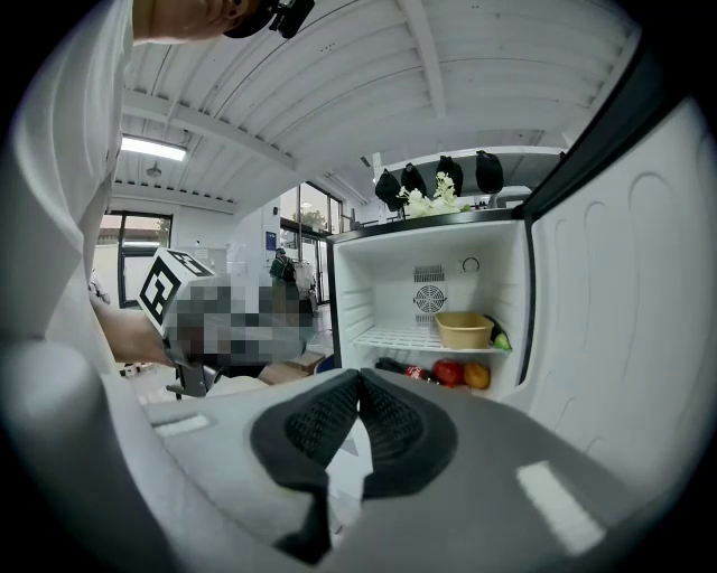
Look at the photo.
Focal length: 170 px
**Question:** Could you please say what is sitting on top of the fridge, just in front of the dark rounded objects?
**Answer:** It is a bunch of white flowers.

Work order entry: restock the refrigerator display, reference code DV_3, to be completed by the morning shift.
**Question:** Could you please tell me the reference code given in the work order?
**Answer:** The reference code is DV_3.

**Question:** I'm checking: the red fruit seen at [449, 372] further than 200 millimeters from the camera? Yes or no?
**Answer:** yes

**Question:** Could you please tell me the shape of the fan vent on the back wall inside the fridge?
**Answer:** The fan vent is round.

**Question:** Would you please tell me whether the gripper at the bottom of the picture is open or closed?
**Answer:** The gripper looks closed, with its fingertips meeting.

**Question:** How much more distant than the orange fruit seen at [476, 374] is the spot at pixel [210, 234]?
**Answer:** approx. 2265 millimeters

